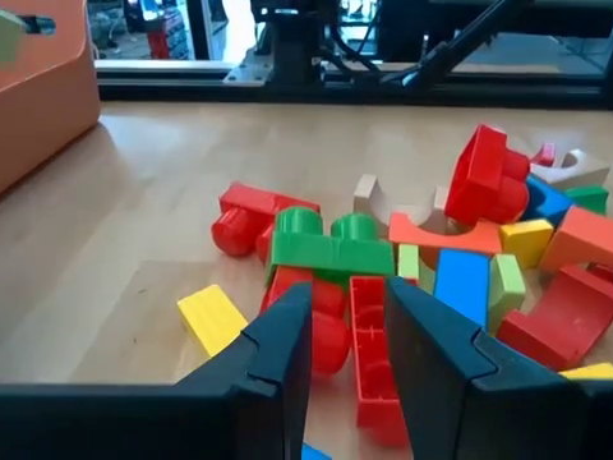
What's nearer the camera in this picture, point <212, 46> or the long red bar at <369, 355>?
[1] the long red bar at <369, 355>
[2] point <212, 46>
Answer: 1
Check if point <188, 97> is closer to camera than point <367, 357>.
[1] Yes
[2] No
Answer: 2
Note to self: check how much farther point <574, 156> is from the camera than point <451, 392>.
[1] 2.6in
[2] 9.3in
[3] 4.9in
[4] 17.6in
Answer: 2
At what distance from the camera does point <603, 28> appear?
[1] 33.6in
[2] 21.0in
Answer: 2
